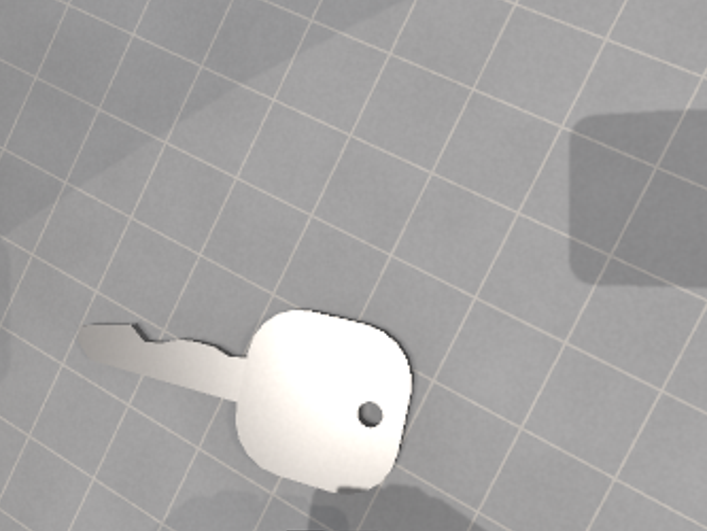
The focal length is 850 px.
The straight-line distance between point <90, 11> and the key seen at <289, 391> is 0.076 metres.
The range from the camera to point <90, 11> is 0.148 metres.
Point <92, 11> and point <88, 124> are 0.021 metres apart.
